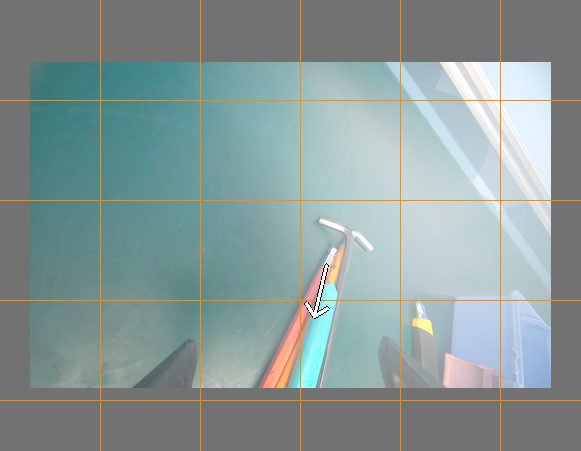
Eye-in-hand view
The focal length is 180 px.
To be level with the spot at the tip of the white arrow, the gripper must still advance 6 cm.
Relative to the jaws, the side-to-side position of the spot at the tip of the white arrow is 3 cm right.
